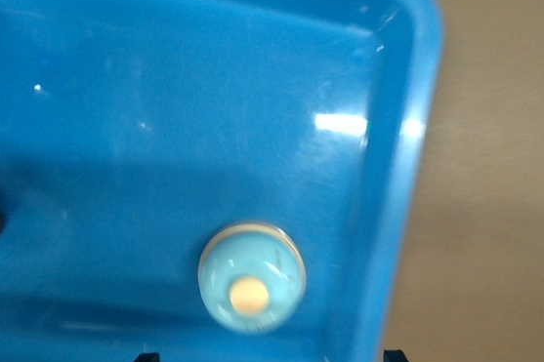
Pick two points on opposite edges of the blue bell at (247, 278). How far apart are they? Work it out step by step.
True size ~ 6.1 cm
Opposite edges: (198, 278), (305, 278)
Size in pixels = 305 - 198 = 107 px
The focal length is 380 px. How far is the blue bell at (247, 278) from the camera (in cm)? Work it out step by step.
Distance from the camera = focal length * true size / size in pixels = 380 * 6.1 / 107 = 21.7 cm
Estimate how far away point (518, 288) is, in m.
0.26
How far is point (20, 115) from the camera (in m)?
0.22
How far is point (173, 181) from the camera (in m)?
0.23
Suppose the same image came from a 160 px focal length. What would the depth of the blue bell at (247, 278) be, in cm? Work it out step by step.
Distance from the camera = focal length * true size / size in pixels = 160 * 6.1 / 107 = 9.1 cm
